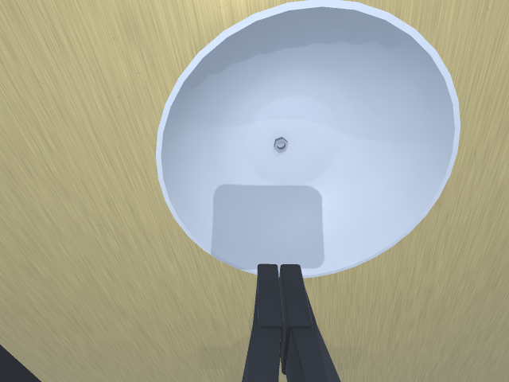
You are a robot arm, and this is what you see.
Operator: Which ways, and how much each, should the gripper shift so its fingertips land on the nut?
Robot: right by 1.3 cm, up by 0.7 cm, forward by 13.2 cm
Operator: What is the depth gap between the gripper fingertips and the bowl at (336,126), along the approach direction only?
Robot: about 13.4 cm
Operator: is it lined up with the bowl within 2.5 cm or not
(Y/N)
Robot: N
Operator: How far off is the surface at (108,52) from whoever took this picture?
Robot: about 18.2 cm
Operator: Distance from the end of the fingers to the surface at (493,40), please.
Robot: about 22.1 cm
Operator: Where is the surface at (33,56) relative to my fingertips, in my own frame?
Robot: left by 15.7 cm, up by 7.2 cm, forward by 13.3 cm
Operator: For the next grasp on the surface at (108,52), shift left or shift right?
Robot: left
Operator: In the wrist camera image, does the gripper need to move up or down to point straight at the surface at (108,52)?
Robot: up
